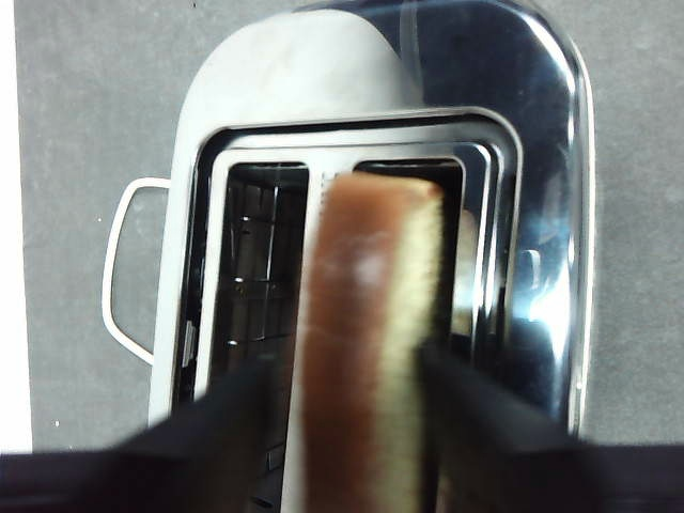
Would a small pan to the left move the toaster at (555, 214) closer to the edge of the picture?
yes
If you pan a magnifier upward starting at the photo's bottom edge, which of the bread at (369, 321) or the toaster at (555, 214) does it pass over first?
the bread
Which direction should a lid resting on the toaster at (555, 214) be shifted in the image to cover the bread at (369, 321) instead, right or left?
left
